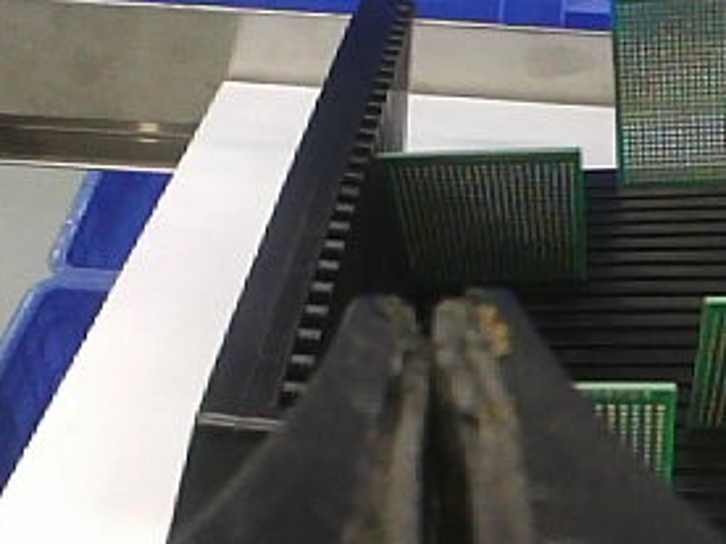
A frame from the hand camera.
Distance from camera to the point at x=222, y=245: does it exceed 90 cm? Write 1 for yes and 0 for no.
0
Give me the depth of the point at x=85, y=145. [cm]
66.1 cm.
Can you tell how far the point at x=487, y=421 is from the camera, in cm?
10.1 cm.
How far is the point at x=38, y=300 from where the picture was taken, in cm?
101.3 cm.
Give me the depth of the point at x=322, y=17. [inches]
23.6 in.
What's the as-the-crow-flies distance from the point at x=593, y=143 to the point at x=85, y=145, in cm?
25.9 cm.
